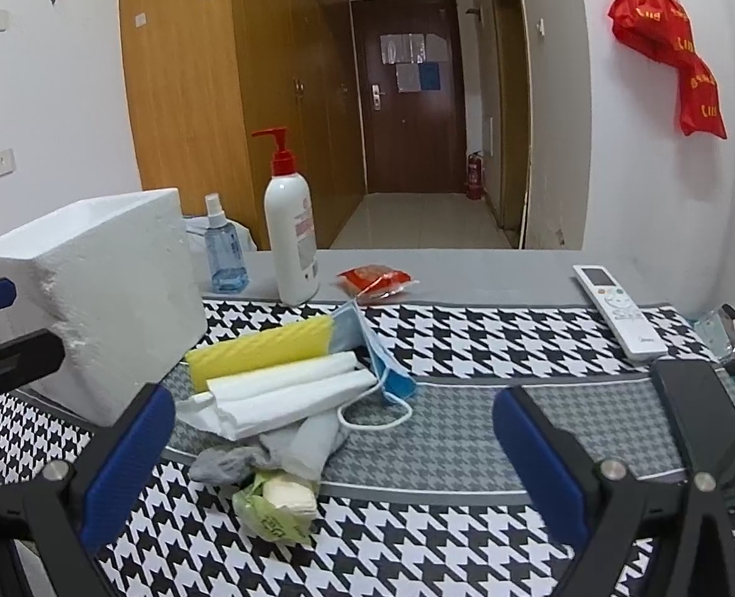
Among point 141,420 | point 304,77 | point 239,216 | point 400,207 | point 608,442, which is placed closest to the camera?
point 141,420

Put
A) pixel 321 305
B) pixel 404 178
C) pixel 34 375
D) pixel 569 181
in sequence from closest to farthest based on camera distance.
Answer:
pixel 34 375 → pixel 321 305 → pixel 569 181 → pixel 404 178

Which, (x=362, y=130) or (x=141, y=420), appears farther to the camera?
(x=362, y=130)

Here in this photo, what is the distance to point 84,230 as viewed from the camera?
0.226m

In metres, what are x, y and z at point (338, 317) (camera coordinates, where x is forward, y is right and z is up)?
(0.338, -0.025, -0.017)

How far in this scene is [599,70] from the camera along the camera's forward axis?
933mm

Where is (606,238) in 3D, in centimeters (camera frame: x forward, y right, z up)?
(120.4, 87.9, 20.2)

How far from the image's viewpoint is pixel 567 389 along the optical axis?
0.287 m

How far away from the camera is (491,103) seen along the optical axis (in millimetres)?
2756

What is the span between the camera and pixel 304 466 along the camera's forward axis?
189 mm

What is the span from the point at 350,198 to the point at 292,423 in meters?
3.144

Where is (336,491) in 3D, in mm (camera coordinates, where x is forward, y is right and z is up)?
(224, -17, -124)

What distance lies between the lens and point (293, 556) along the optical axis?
0.182 meters

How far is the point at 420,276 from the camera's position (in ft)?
1.591

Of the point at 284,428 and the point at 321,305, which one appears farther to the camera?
the point at 321,305

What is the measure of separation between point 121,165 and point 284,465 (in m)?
1.685

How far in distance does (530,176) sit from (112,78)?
2.117m

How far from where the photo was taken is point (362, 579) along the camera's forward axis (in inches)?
6.66

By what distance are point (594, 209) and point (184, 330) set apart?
1325 millimetres

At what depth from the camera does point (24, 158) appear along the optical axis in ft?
2.797

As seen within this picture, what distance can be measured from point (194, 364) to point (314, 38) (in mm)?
2521

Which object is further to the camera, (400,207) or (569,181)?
(400,207)

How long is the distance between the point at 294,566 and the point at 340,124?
10.076 ft
